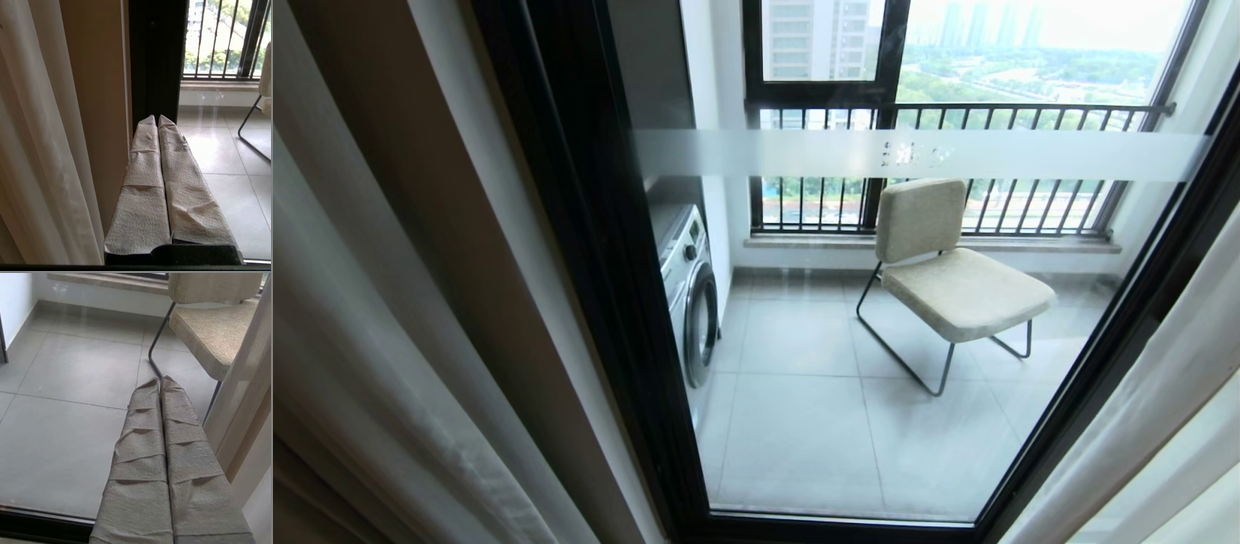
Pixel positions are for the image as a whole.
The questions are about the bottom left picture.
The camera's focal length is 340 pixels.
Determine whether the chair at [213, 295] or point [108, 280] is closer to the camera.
Looks like the chair at [213, 295].
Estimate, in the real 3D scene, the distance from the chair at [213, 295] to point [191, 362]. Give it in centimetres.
Somewhere around 38.4 centimetres.
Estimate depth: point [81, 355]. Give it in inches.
That's 72.0 inches.
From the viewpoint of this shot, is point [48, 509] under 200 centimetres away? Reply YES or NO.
YES
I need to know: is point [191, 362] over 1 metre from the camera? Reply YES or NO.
YES
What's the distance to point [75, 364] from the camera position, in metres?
1.776 metres, roughly.
